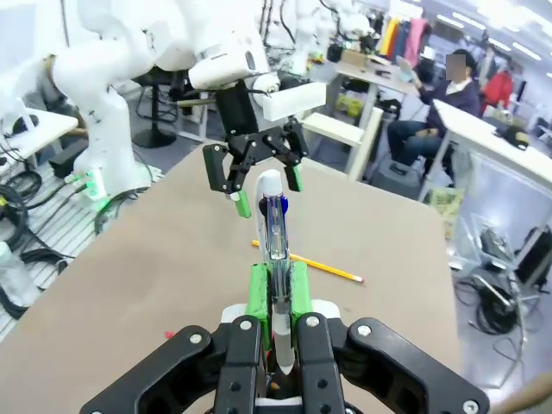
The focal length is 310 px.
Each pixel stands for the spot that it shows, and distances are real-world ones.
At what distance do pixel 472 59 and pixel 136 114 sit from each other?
3.08 meters

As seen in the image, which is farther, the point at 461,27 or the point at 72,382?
the point at 461,27

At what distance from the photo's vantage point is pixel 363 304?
432mm

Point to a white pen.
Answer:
(274, 216)

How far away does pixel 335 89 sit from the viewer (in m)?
2.54

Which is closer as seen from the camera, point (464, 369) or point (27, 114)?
point (27, 114)

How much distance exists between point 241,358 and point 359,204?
586mm

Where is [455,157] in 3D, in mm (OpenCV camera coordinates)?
(1455, -461, 2225)

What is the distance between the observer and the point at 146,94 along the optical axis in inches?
120.21

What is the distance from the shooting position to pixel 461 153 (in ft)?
7.06

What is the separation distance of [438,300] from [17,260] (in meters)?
0.72

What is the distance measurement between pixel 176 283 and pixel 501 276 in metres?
2.20

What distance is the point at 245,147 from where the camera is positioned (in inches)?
14.75

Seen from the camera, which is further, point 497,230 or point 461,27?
point 461,27

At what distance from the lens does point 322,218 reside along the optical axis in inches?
22.76

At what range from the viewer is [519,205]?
8.522 ft

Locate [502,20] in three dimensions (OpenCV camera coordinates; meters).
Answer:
(3.253, -2.795, 2.991)

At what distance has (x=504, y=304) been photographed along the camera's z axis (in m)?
1.47
